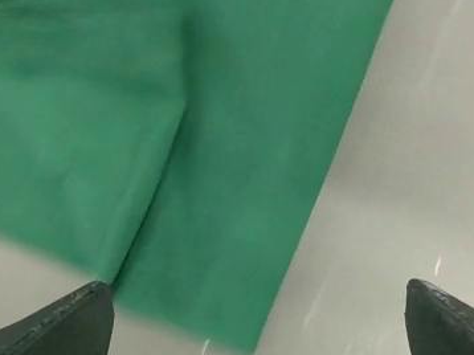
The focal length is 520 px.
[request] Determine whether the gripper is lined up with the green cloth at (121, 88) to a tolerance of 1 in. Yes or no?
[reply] No
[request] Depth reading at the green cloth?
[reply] Approximately 9.4 in
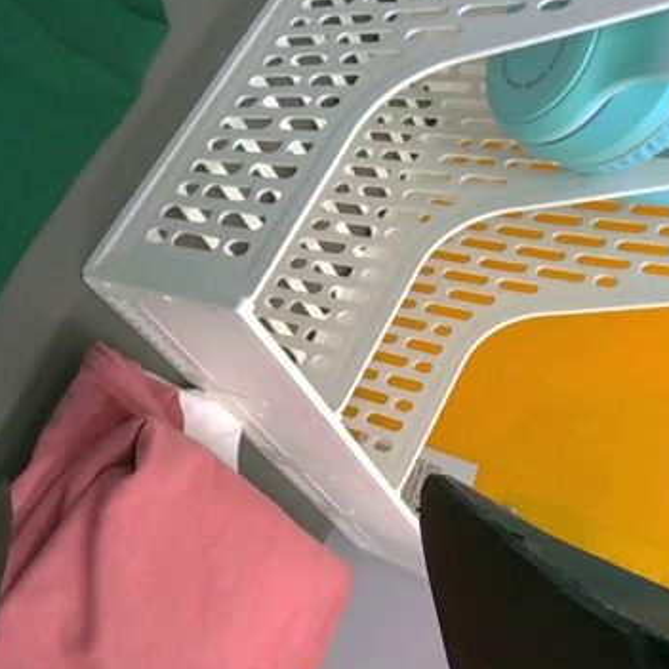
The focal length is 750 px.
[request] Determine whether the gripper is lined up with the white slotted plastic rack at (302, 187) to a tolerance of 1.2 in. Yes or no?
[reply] No
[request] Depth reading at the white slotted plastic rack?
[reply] Approximately 10.6 in
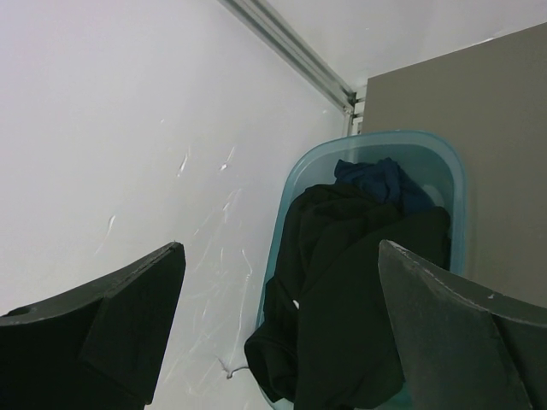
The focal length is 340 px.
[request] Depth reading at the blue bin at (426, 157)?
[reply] Approximately 15.5 in
